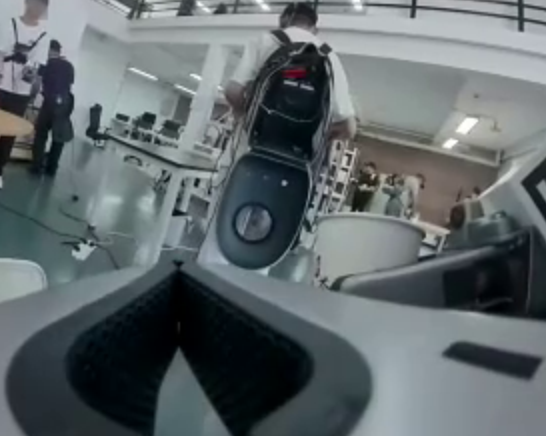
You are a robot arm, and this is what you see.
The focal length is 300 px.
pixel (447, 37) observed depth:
281.9 cm.
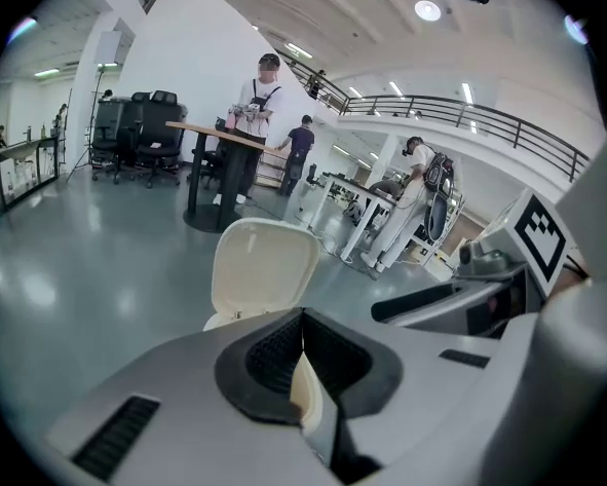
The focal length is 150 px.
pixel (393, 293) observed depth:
140.7 cm.
